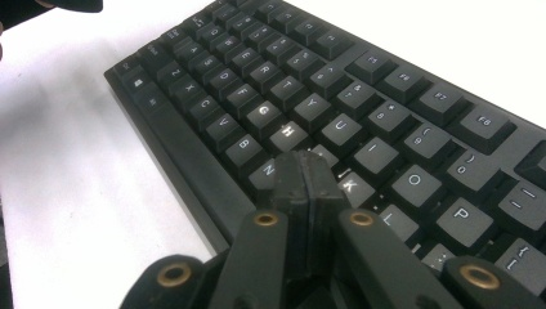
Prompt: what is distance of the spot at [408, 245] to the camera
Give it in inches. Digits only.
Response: 3.7

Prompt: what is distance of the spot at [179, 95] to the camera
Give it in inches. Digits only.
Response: 6.2

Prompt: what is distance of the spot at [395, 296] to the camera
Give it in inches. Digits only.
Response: 1.8

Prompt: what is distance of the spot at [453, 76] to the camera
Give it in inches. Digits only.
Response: 6.1

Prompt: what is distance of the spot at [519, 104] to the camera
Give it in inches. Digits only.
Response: 5.5

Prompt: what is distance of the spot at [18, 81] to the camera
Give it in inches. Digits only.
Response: 9.2

